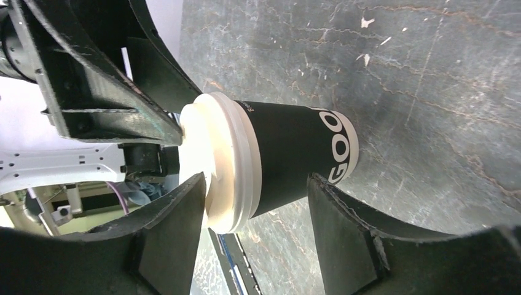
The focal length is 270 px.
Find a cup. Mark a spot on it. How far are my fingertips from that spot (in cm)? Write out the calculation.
Where the fingertips would meet: at (256, 178), depth ≈ 15.0 cm
Cup: at (257, 144), depth ≈ 13.8 cm
Forward = object depth - fingertip depth = 13.8 - 15.0 = -1.2 cm
Right of the fingertips ≈ 0.1 cm
Down from the fingertips ≈ -1.9 cm
Distance = √(forward² + right² + down²) = √((-1.2)² + 0.1² + (-1.9)²) = 2.2 cm
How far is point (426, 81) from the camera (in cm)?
15.4
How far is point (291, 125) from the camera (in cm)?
15.8
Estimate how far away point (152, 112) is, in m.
0.17
